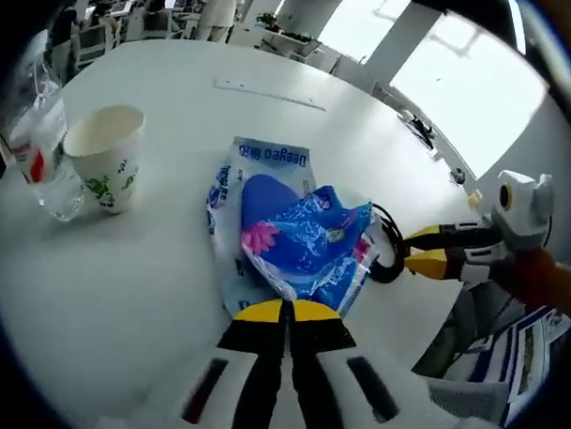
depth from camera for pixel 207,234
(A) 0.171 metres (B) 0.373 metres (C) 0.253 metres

(A)

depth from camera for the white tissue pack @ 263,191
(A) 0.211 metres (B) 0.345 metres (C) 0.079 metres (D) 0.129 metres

(A)

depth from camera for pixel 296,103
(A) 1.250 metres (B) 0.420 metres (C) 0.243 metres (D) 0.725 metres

(B)

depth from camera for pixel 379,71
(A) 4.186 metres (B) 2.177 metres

(B)

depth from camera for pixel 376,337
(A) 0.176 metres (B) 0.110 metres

(A)

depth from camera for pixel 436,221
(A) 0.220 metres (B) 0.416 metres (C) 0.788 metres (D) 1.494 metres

(B)

